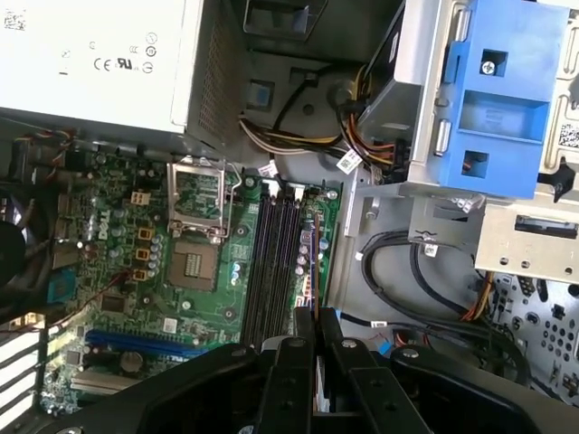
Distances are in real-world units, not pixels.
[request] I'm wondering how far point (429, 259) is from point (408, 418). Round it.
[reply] 27 centimeters
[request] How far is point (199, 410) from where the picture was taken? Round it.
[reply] 9 centimeters
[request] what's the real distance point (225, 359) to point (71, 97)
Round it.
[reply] 14 centimeters
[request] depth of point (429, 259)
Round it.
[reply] 33 centimeters
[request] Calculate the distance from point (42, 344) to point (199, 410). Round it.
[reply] 31 centimeters
